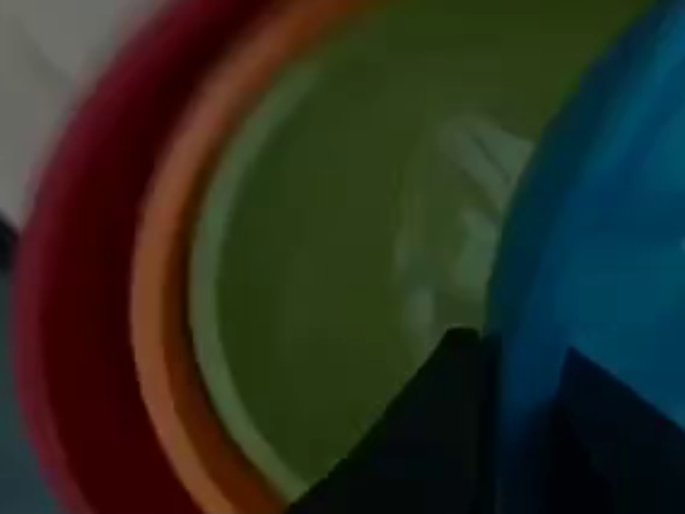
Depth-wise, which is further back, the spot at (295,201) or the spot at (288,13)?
The spot at (295,201), it's more distant.
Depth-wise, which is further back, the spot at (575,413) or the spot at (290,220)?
The spot at (290,220), it's more distant.
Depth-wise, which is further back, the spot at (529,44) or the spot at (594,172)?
The spot at (529,44), it's more distant.
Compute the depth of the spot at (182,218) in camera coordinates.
About 0.188 metres.
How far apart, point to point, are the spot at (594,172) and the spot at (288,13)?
Around 0.105 metres.
